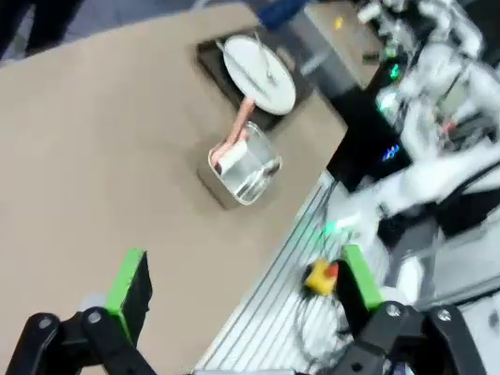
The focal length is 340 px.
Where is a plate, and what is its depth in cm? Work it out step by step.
Position in the image: (245, 56)
Edge pixels: (228, 38), (290, 109)
Apparent size = √((290 − 228)² + (109 − 38)²) = 94 px
Physical size ≈ 26.4 cm
Distance from the camera = focal length × physical size / apparent size = 340 × 26.4 / 94 = 95.5 cm
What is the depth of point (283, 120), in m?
0.92
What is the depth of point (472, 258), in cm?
216.1
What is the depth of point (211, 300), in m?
0.55
